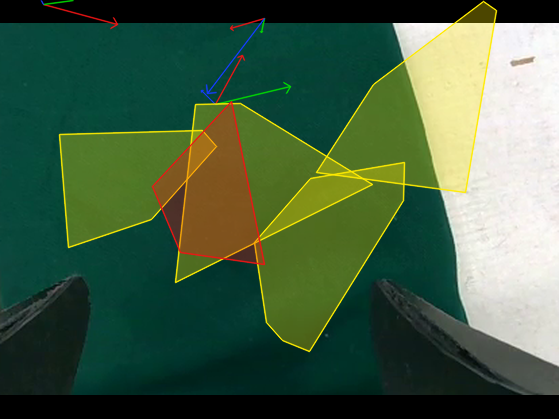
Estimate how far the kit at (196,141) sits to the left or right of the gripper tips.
2 cm to the left

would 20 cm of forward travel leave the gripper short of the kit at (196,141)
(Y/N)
N

